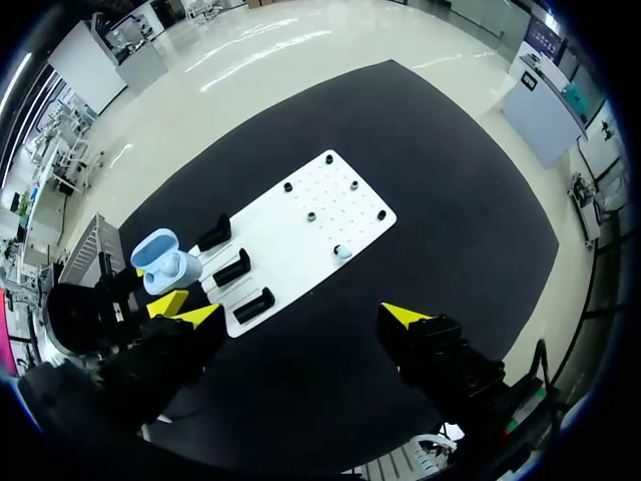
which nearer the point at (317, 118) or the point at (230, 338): The point at (230, 338).
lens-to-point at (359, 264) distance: 279 millimetres.
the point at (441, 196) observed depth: 293 millimetres.
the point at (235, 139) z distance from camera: 372 millimetres.
